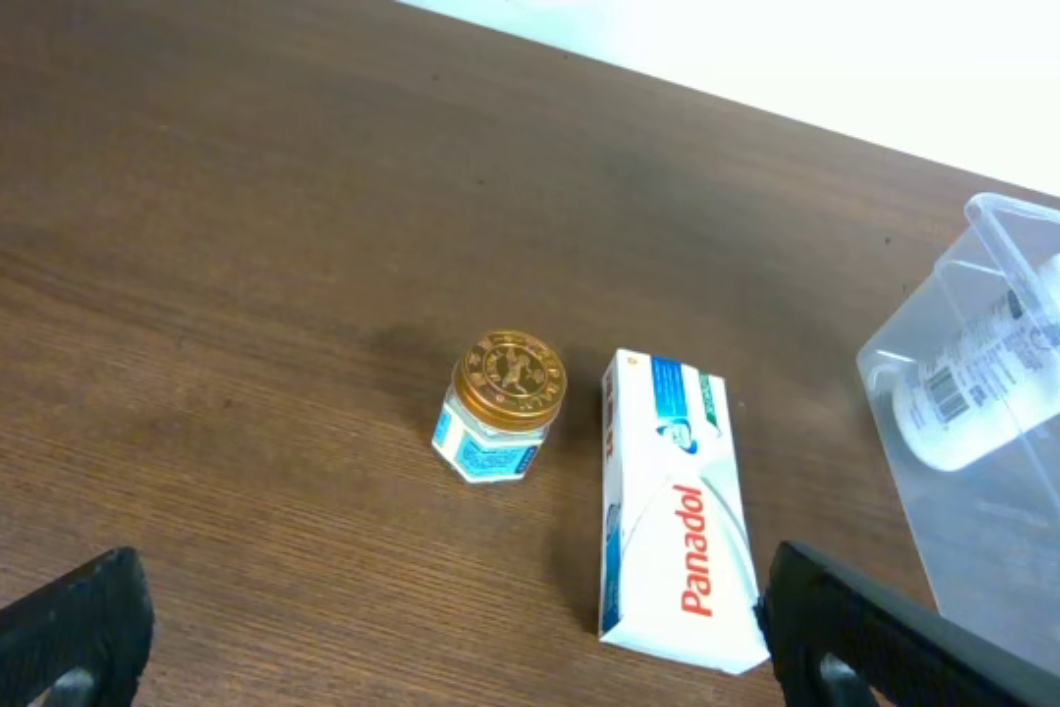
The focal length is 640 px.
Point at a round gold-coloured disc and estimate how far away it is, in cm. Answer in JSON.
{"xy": [511, 372], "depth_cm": 22.5}
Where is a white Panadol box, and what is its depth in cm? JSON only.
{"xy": [678, 562], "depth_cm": 21.7}
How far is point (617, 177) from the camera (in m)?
0.43
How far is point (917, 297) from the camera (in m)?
0.31
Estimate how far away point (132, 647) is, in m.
0.09
